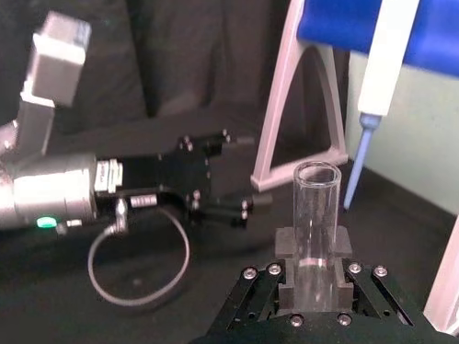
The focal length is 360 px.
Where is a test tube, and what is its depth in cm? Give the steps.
Location: (326, 198)
Edges: (294, 236), (335, 236)
Apparent size = 335 - 294 = 41 px
True size ≈ 1.6 cm
Depth = focal length * true size / apparent size = 360 * 1.6 / 41 = 14.0 cm
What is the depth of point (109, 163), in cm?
31.6
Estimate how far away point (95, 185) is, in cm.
29.6
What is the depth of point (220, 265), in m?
0.380
